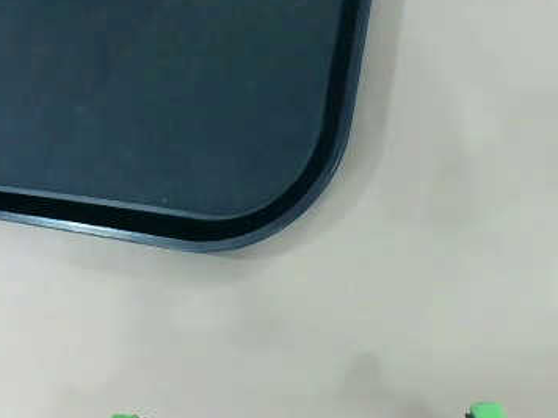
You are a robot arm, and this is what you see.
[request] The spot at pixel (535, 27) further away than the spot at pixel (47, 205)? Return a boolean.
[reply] False
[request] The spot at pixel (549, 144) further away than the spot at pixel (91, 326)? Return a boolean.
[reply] False
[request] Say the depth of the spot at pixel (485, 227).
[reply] 21.3 centimeters.
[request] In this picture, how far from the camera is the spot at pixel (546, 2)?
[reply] 22.0 centimeters.
